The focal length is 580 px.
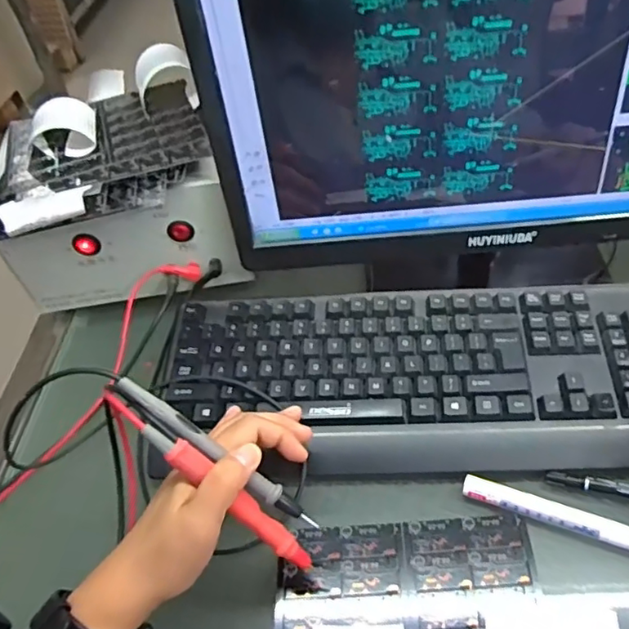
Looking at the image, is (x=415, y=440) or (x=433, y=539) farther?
(x=415, y=440)

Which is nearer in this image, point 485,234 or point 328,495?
point 328,495

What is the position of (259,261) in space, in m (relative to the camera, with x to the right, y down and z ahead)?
(-0.045, -0.043, 0.506)

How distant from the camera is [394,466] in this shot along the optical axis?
16.61 inches

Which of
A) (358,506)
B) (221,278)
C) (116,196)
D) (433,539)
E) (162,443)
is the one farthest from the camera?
(221,278)

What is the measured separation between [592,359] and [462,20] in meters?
0.260

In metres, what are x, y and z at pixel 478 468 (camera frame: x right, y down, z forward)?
(0.121, 0.114, 0.411)

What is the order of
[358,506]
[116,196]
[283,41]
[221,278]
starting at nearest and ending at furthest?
1. [358,506]
2. [116,196]
3. [221,278]
4. [283,41]

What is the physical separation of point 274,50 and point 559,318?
59.4 centimetres

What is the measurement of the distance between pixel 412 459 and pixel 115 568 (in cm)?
21.1

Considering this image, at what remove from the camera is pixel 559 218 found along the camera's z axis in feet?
1.545

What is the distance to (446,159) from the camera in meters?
0.447

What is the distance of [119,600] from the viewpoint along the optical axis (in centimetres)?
31.0

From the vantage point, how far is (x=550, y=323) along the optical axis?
0.459 meters

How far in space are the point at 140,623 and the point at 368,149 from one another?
34.8cm

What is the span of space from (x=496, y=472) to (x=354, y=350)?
0.144 meters

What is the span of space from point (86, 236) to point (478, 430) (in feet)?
1.176

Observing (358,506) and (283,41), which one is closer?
(358,506)

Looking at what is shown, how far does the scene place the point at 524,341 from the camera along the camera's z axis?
1.478ft

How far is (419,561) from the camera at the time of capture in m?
0.364

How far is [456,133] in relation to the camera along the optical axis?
1.424 ft

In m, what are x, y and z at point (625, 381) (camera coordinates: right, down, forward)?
(0.235, 0.051, 0.417)

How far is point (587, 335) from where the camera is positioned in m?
0.447
